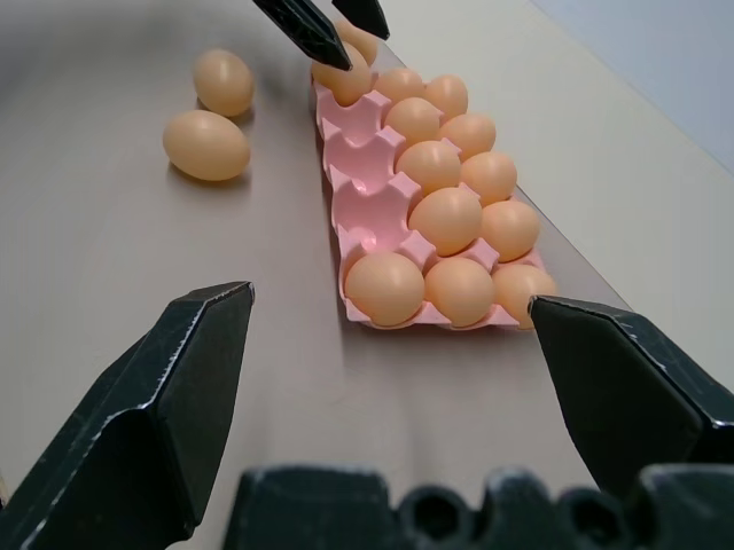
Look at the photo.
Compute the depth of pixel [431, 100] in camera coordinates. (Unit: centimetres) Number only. 36.6
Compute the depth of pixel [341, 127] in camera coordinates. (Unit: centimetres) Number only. 32.7
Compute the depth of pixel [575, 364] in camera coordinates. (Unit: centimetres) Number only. 8.5
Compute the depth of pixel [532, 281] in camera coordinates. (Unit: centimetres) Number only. 25.8
